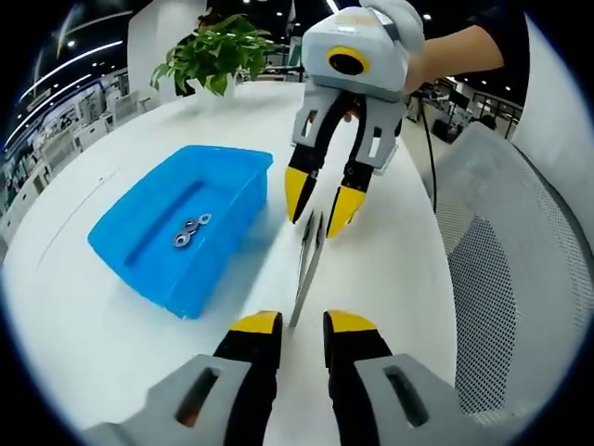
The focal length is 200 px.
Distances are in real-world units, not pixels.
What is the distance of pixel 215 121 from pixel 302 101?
1.258 feet

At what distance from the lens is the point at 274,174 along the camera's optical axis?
256 millimetres

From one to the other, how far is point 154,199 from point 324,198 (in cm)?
19.4

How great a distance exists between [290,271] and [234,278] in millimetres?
46

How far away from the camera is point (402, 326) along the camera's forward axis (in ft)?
0.407

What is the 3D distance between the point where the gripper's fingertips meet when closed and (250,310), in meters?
0.043

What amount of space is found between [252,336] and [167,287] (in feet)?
0.324

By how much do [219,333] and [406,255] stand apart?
7.11 inches

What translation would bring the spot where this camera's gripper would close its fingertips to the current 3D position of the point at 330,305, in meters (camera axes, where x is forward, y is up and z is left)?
(0.022, -0.003, -0.019)

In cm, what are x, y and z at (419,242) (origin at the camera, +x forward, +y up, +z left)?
(19.1, -2.1, -13.3)

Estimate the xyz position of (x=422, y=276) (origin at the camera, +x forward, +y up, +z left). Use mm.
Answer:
(159, -51, -118)

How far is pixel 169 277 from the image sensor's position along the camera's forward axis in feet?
0.437

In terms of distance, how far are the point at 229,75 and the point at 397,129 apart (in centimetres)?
53.8

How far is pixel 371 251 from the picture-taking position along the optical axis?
17.8 centimetres

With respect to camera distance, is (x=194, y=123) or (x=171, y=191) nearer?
(x=171, y=191)

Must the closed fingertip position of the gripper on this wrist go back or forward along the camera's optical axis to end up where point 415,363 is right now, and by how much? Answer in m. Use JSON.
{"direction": "back", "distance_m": 0.069}

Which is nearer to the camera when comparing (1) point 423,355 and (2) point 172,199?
(1) point 423,355

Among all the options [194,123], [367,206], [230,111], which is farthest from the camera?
[230,111]

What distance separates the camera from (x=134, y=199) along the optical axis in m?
0.138

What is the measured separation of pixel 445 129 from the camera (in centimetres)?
359.6

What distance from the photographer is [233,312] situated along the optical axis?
0.412 feet

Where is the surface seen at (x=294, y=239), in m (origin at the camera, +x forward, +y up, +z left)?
(0.181, -0.014, 0.006)

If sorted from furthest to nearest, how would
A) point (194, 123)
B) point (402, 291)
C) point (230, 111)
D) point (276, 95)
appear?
1. point (276, 95)
2. point (230, 111)
3. point (194, 123)
4. point (402, 291)

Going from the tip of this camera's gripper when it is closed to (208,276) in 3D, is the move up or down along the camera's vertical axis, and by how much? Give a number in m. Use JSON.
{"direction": "up", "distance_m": 0.021}

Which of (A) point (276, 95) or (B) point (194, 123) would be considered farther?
(A) point (276, 95)

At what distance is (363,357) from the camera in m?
0.058

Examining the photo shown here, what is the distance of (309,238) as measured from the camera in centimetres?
18.3
